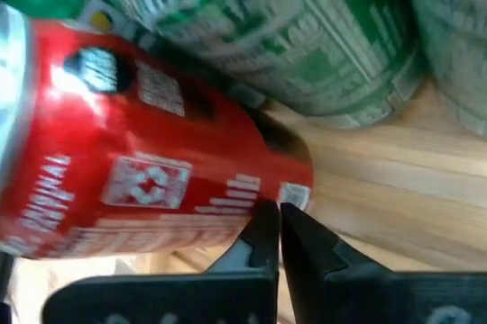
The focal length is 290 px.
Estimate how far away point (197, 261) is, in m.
0.188
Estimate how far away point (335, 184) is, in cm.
14.5
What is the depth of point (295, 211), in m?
0.093
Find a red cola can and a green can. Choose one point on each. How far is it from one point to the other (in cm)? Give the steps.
Red cola can: pixel (124, 163), depth ≈ 6.9 cm
Green can: pixel (320, 52), depth ≈ 7.2 cm
Offset across the image ≈ 5.5 cm
Depth offset = 7.2 - 6.9 = 0.3 cm
Straight-line distance = √(offset across the image² + depth offset²) = √(5.5² + 0.3²) = 5.5 cm
